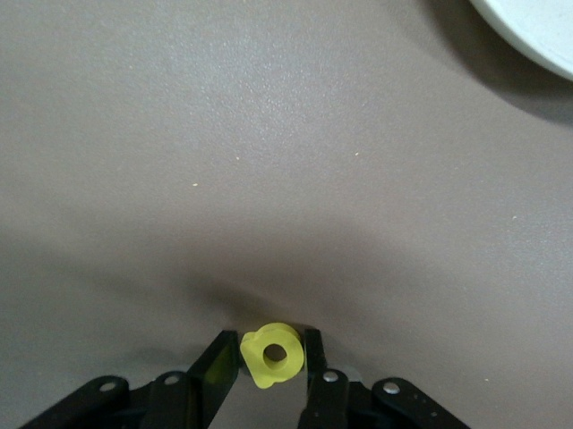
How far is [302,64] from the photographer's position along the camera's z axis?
0.463 ft

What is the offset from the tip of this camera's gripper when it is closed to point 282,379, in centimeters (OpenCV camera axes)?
(0.7, 0.7, -1.6)

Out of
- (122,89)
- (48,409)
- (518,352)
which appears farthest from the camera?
(518,352)

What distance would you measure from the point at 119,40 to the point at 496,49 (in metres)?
0.154

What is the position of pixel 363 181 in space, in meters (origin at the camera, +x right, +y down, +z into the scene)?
(0.031, -0.016, 0.148)

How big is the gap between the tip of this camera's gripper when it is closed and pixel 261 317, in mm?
22

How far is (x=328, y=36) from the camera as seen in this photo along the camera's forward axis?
14.0cm

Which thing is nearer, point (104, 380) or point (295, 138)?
point (104, 380)

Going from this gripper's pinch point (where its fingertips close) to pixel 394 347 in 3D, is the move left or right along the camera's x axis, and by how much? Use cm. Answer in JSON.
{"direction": "right", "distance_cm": 5.8}

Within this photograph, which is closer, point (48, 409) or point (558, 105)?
point (48, 409)

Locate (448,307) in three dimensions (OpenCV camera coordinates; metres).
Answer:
(0.072, 0.041, 0.157)

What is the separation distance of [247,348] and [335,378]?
0.044 metres

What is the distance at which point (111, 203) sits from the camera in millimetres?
143

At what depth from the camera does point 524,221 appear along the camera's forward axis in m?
0.153

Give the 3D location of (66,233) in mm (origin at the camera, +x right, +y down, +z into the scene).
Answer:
(-93, 6, 144)

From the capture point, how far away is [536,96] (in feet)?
0.481

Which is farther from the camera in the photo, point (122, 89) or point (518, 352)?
point (518, 352)

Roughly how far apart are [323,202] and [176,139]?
0.217 ft

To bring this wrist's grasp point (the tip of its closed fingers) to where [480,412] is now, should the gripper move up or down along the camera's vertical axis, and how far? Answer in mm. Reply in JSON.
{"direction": "down", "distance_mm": 31}

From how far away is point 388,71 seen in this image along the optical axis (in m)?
0.143

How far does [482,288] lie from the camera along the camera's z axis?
0.156 meters

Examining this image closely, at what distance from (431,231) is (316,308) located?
0.061m

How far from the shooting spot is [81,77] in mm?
137

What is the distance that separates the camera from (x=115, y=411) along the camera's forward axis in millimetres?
100

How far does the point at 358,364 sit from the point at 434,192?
8.4 centimetres

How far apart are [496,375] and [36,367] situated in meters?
0.208

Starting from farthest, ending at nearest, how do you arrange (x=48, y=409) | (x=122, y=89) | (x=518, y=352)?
1. (x=518, y=352)
2. (x=122, y=89)
3. (x=48, y=409)
